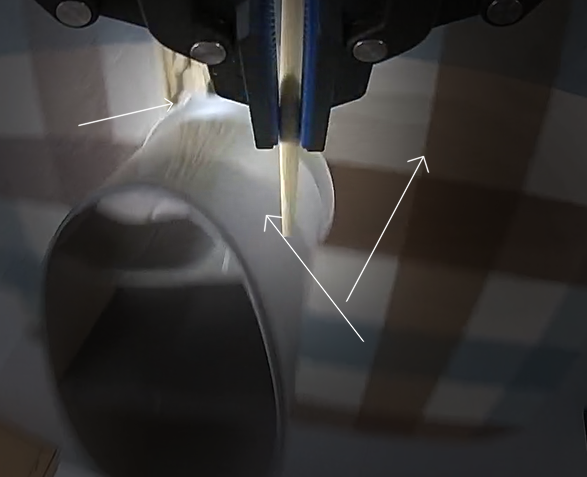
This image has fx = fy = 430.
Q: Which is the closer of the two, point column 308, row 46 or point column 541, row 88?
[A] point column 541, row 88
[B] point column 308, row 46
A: [B]
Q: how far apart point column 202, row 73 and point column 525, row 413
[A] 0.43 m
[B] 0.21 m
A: [A]
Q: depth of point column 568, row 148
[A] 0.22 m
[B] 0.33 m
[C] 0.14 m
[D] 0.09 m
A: [A]
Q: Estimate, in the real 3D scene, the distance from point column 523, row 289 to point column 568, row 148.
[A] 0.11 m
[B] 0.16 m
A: [A]
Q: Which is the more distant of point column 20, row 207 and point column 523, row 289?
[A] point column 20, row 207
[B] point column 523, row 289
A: [A]
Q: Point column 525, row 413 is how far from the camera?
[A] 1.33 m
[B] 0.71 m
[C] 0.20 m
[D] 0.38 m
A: [D]
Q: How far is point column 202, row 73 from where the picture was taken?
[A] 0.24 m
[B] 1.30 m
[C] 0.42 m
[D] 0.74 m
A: [A]
